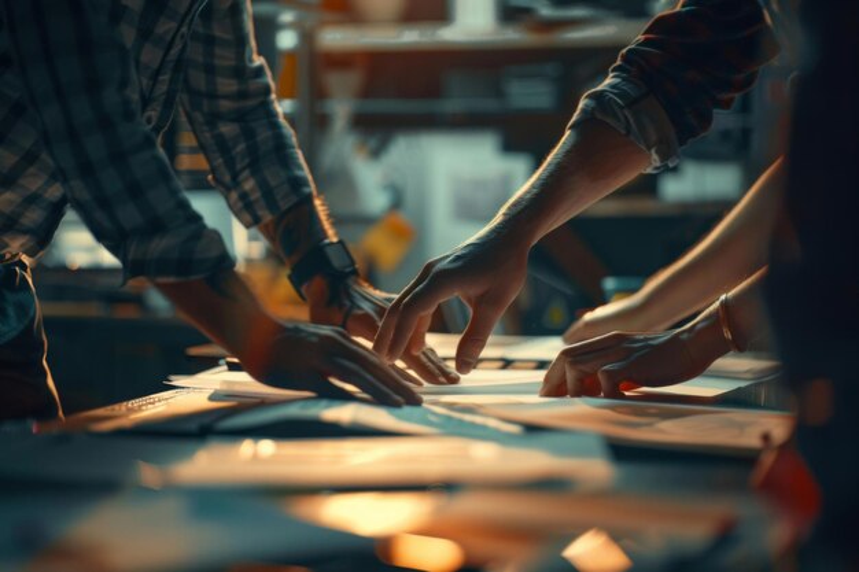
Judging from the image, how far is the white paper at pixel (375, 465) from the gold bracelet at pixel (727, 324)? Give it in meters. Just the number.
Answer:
0.55
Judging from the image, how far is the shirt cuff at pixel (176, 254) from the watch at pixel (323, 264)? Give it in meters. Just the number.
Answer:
0.41
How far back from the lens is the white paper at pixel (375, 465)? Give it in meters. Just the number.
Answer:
1.23
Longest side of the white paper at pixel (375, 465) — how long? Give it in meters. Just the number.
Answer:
0.39
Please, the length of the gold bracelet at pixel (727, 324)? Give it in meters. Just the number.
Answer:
0.06
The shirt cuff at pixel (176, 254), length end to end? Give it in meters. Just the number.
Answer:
0.12
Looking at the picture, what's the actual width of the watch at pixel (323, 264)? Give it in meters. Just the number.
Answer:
0.05
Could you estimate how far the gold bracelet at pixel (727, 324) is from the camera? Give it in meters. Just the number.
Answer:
1.63
